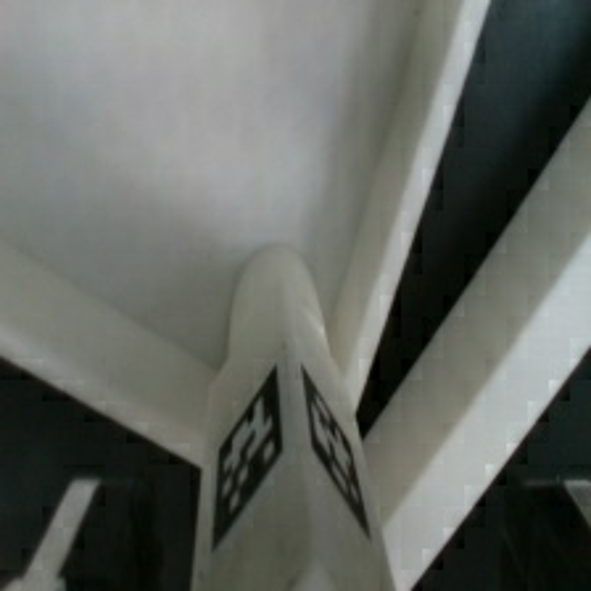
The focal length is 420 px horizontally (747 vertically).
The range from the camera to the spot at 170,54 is 13 cm.
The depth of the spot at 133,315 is 15 cm.
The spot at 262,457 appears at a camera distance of 9 cm.
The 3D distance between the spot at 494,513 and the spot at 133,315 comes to 16 cm.
